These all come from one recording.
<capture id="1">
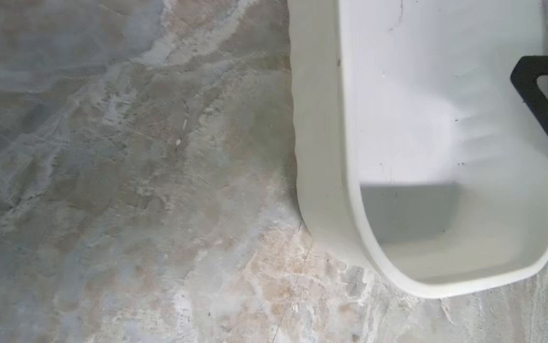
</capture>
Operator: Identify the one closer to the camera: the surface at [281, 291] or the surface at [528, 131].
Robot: Pretty sure it's the surface at [281, 291].
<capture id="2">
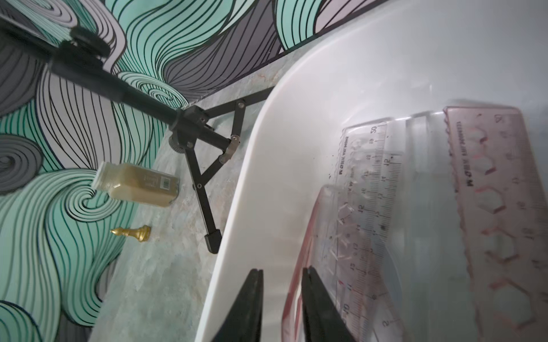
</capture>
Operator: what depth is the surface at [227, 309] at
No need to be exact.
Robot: It's 10 centimetres away.
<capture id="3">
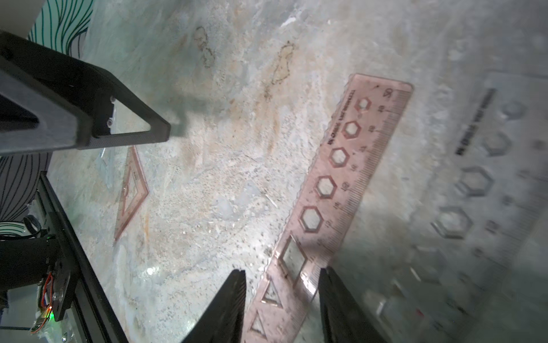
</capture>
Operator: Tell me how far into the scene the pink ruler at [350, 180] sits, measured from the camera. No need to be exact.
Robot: The camera is 10 centimetres from the pink ruler at [350, 180].
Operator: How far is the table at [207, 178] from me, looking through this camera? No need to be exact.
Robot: Roughly 15 centimetres.
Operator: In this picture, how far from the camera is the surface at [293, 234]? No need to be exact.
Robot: I'd estimate 11 centimetres.
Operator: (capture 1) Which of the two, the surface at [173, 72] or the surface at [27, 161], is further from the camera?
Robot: The surface at [173, 72] is more distant.
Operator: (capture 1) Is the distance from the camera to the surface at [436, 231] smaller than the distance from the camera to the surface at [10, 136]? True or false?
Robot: False
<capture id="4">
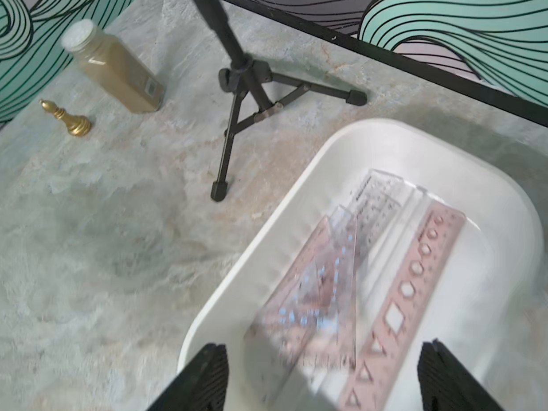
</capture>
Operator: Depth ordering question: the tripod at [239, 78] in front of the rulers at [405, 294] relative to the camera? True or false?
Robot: False
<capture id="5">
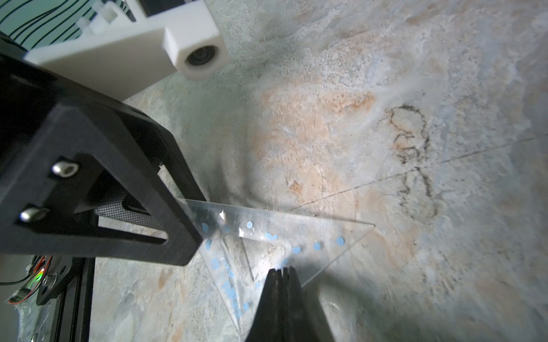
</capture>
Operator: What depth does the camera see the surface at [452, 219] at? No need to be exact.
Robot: I'd say 8 centimetres.
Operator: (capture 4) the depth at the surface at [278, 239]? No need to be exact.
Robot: 27 centimetres, roughly.
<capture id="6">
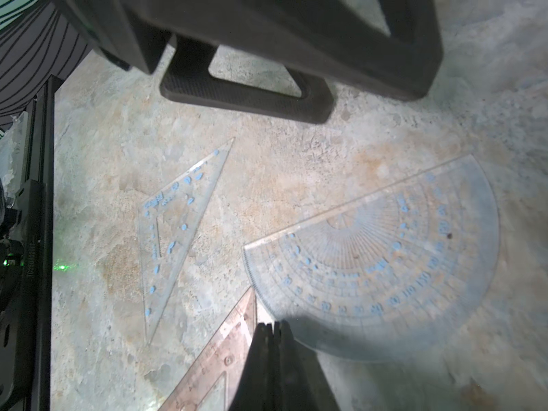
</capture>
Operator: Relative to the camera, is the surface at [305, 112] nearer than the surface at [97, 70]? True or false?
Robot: True
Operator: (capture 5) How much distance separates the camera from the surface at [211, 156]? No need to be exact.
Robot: About 16 centimetres.
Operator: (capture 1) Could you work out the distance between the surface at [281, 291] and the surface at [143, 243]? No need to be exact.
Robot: They're about 7 centimetres apart.
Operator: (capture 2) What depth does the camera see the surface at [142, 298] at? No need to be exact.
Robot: 30 centimetres from the camera.
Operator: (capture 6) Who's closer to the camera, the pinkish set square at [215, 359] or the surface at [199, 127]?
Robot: Looks like the pinkish set square at [215, 359].
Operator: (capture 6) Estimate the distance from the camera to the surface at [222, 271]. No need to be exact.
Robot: Somewhere near 12 centimetres.
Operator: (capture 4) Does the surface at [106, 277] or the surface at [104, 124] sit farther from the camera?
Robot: That's the surface at [104, 124].
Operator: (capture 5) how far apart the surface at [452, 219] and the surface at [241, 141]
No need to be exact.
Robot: roughly 13 centimetres
